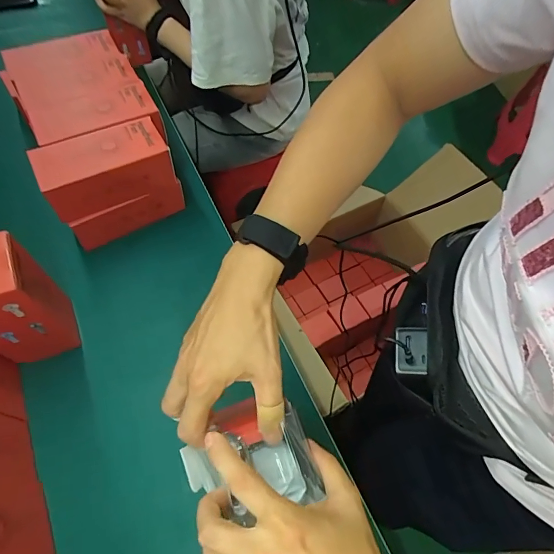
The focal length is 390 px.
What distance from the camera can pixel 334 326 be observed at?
3.313ft

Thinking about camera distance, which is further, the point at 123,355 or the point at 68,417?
the point at 123,355

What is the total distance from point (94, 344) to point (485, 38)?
0.610 metres

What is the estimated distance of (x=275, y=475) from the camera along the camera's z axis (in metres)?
0.308

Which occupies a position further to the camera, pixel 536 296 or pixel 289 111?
pixel 289 111

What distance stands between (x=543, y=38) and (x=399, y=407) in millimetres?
646

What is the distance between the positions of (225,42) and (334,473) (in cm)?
68.7

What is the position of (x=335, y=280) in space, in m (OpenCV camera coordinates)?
(0.183, 0.012, 1.227)

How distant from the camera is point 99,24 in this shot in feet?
3.031

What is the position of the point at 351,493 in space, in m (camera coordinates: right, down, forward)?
(0.055, 0.160, 0.292)

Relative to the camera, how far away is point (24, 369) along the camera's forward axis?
0.553 m

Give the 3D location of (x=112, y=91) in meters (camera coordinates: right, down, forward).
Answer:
(-0.255, -0.288, 0.609)

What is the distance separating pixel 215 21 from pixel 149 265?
16.44 inches

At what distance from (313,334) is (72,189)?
0.633m

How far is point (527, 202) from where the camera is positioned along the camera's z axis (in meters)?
0.221

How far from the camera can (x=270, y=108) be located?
2.921 ft

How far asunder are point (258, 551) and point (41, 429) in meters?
0.431

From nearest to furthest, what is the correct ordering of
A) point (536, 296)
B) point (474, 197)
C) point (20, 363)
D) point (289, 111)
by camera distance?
point (536, 296), point (20, 363), point (289, 111), point (474, 197)

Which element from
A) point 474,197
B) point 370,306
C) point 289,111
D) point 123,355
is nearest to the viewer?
point 123,355

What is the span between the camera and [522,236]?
0.222m

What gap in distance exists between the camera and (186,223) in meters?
0.696

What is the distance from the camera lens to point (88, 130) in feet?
1.866
